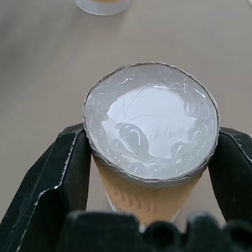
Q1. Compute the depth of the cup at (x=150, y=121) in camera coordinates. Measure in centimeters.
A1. 9.1 centimeters.

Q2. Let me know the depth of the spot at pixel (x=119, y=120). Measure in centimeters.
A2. 9.1 centimeters.

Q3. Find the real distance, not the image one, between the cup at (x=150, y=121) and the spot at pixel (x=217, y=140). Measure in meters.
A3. 0.026 meters.

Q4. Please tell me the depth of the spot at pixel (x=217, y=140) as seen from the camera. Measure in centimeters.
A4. 8.5 centimeters.

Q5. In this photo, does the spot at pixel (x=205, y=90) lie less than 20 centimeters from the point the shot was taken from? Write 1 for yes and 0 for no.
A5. 1

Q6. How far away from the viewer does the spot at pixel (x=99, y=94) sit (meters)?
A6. 0.098 meters.

